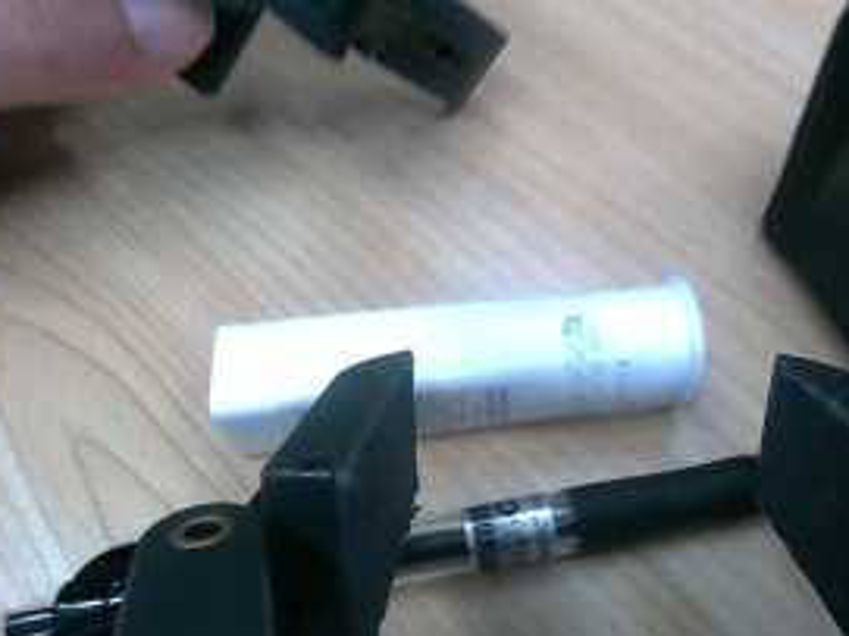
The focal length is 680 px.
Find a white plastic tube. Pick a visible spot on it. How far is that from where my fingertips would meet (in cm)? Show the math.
Where the fingertips would meet: pixel (575, 414), depth ≈ 11.2 cm
White plastic tube: pixel (593, 352), depth ≈ 12.4 cm
Forward = object depth - fingertip depth = 12.4 - 11.2 = 1.2 cm
Right of the fingertips ≈ 0.4 cm
Down from the fingertips ≈ -1.1 cm
Distance = √(forward² + right² + down²) = √(1.2² + 0.4² + (-1.1)²) = 1.7 cm
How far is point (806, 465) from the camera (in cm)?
8.8
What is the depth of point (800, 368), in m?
0.093
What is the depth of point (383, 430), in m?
0.081
